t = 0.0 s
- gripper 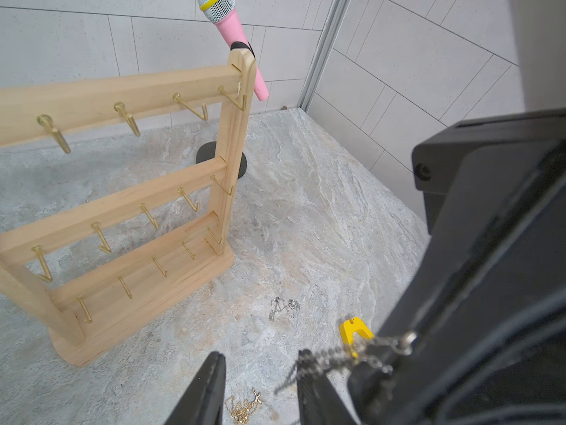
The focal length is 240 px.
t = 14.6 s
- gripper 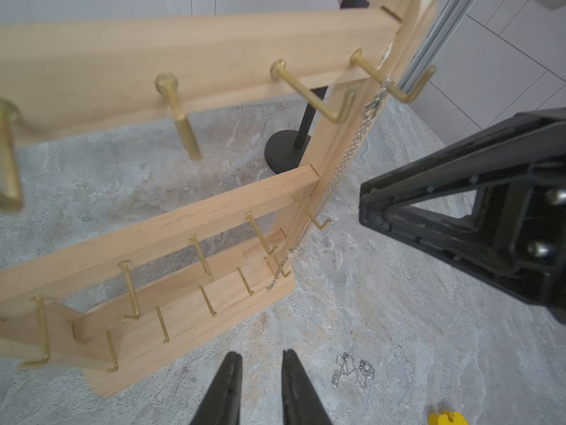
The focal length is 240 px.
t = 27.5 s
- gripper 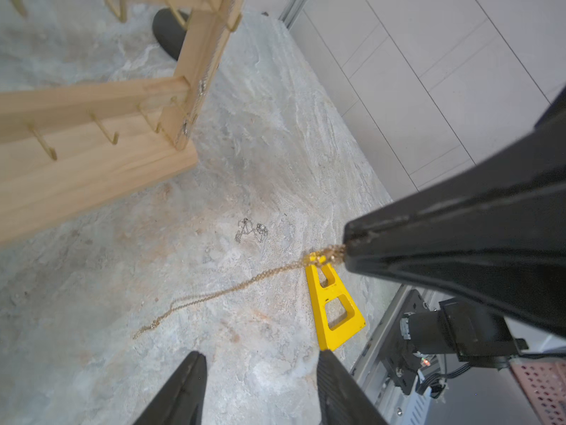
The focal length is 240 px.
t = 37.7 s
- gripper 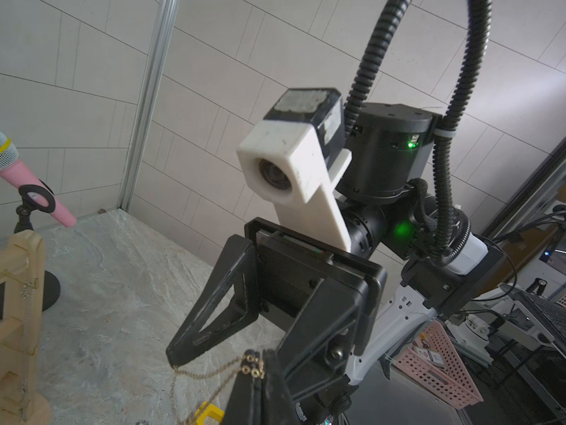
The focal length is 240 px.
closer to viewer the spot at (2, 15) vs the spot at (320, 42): spot at (2, 15)
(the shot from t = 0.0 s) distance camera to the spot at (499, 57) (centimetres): 49
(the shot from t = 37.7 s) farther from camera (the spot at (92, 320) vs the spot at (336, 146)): spot at (92, 320)
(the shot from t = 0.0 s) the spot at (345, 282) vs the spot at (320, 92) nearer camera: spot at (345, 282)
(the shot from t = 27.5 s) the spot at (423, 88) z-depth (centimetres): 59
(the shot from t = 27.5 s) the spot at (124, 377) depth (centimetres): 18
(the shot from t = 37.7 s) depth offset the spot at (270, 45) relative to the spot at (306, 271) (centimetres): 47
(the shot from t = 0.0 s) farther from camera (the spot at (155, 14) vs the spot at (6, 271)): spot at (155, 14)
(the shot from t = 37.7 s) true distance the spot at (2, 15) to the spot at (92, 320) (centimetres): 51
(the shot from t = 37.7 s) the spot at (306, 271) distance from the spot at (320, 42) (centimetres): 62
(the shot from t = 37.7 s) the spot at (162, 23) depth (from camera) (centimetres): 62
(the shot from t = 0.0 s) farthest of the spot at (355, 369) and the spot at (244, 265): spot at (244, 265)
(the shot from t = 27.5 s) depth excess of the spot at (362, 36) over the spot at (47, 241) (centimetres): 45
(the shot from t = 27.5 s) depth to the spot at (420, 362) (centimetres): 41
